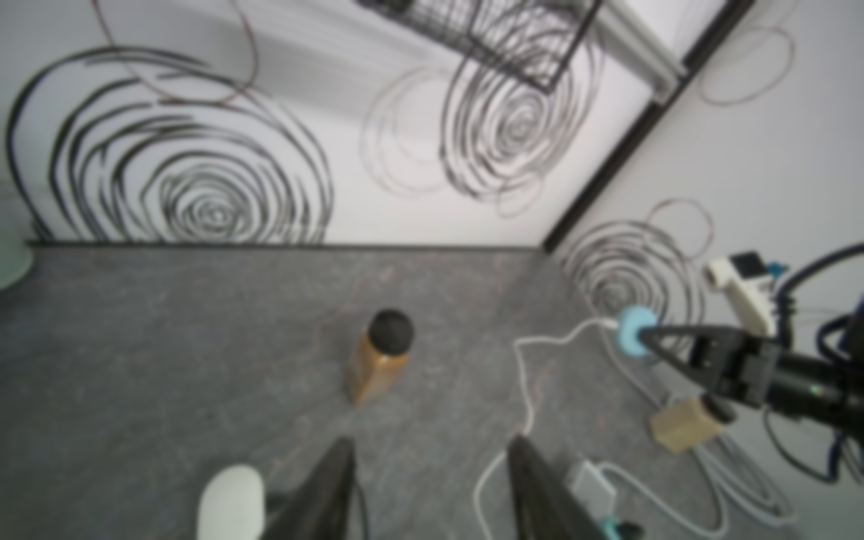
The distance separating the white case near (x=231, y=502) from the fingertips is twenty-two centimetres.
